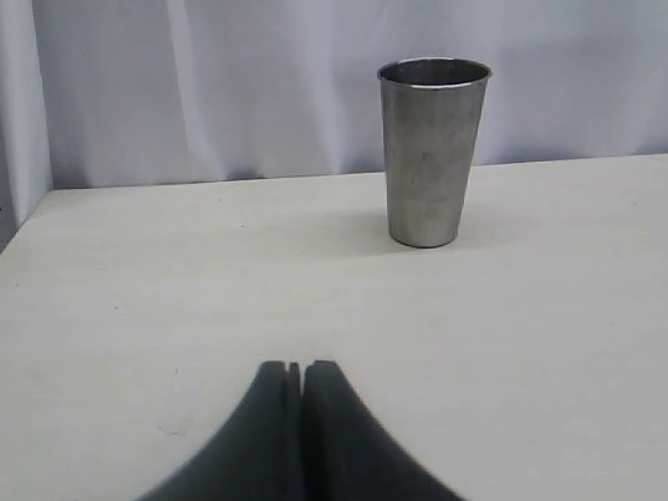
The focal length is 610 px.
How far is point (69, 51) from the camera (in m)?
0.607
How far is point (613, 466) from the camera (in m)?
0.329
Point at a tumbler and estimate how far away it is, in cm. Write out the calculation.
Location: (433, 149)
Edge pixels: (434, 57), (434, 246)
Span in pixels = 246 - 57 = 189 px
Actual span ~ 16.2 cm
Distance = focal length * actual span / span in pixels = 610 * 16.2 / 189 = 52.3 cm
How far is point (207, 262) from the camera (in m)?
0.535
